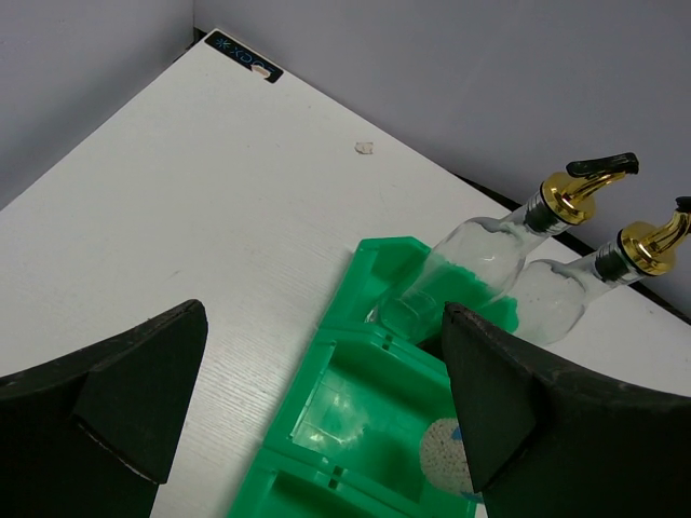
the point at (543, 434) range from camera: 7.5cm.
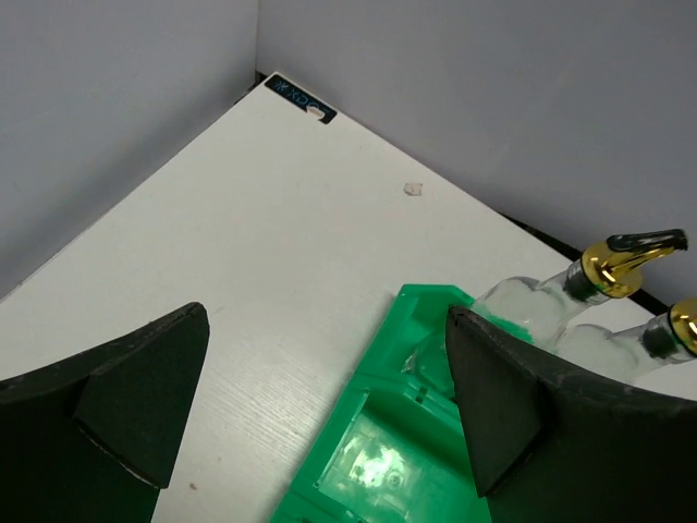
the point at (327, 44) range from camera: 56.2cm.
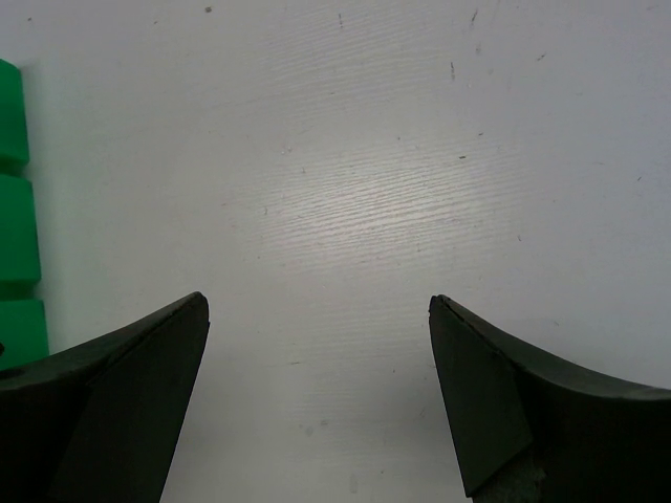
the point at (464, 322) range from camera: 11.2cm.
